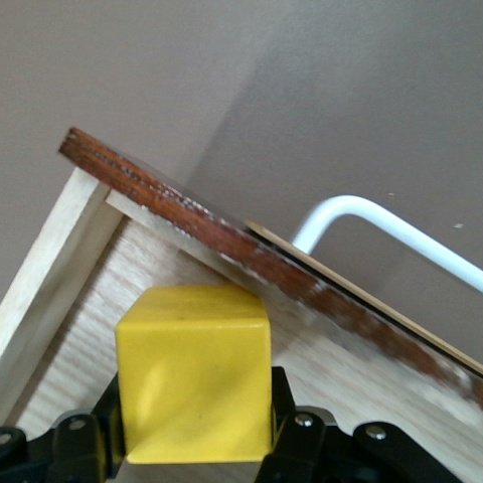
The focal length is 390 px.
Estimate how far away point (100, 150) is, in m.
0.11
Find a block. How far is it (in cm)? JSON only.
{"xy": [194, 344], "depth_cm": 12.4}
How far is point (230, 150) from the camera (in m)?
0.28
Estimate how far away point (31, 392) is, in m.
0.19
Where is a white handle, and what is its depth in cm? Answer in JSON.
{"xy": [335, 206], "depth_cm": 15.1}
